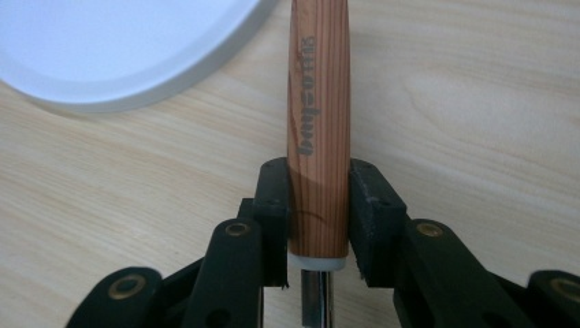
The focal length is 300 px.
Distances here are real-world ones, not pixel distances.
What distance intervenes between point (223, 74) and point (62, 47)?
0.298ft

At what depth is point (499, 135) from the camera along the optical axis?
12.4 cm

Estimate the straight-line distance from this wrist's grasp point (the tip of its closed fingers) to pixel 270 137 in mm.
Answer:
39

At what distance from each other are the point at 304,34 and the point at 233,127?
0.234 feet

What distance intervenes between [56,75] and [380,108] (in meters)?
0.17

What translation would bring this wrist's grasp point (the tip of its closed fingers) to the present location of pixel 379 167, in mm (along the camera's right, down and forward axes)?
(31, -5, 18)

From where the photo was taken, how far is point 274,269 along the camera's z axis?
2.87 inches

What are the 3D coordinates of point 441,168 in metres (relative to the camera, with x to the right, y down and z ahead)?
(0.064, 0.002, 0.126)

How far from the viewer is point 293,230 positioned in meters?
0.09

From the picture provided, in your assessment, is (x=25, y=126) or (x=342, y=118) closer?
(x=342, y=118)

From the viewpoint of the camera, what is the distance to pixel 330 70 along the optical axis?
8.3 centimetres

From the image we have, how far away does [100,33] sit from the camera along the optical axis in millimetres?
155

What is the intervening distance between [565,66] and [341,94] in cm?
11.0

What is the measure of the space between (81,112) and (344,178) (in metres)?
0.15

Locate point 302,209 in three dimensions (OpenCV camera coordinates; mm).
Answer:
(4, 13, 85)

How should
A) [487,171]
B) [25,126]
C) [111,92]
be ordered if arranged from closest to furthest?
[487,171] < [111,92] < [25,126]

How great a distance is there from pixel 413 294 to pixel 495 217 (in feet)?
0.26

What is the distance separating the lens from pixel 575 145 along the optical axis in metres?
0.12

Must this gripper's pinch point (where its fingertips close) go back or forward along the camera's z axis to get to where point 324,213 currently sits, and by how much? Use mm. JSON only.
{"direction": "back", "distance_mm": 28}

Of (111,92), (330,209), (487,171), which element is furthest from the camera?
(111,92)

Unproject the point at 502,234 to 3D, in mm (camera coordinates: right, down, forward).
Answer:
(85, 28, 118)

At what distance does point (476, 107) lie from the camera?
127 millimetres

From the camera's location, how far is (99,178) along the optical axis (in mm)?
154

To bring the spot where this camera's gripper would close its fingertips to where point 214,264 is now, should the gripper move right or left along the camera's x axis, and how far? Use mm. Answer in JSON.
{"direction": "left", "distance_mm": 23}

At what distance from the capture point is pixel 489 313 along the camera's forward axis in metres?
0.05

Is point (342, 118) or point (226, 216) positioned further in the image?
point (226, 216)

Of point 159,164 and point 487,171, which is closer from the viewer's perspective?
point 487,171
